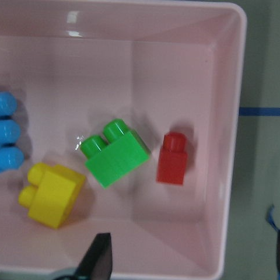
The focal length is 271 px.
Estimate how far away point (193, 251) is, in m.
0.29
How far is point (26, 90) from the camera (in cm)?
32.1
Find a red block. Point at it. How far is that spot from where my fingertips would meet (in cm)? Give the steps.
Where the fingertips would meet: pixel (192, 237), depth ≈ 16.0 cm
Red block: pixel (173, 159), depth ≈ 30.6 cm
Ahead = object depth - fingertip depth = 30.6 - 16.0 = 14.6 cm
Right of the fingertips ≈ -1.1 cm
Down from the fingertips ≈ -3.6 cm
Distance = √(ahead² + right² + down²) = √(14.6² + (-1.1)² + (-3.6)²) = 15.1 cm
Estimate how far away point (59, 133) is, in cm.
32.7
